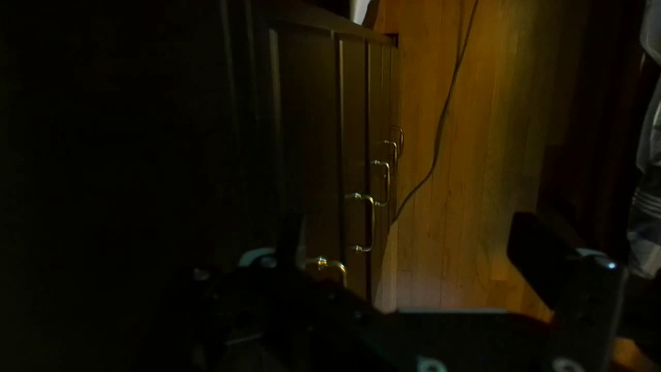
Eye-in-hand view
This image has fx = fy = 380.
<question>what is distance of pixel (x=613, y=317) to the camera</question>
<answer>86mm</answer>
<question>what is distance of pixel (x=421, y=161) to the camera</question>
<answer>1458mm</answer>
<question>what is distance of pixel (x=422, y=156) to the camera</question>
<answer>1453mm</answer>
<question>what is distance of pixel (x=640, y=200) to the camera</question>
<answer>791mm</answer>
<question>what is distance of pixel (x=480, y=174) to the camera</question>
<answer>1419mm</answer>
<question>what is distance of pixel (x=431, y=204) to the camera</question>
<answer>1501mm</answer>
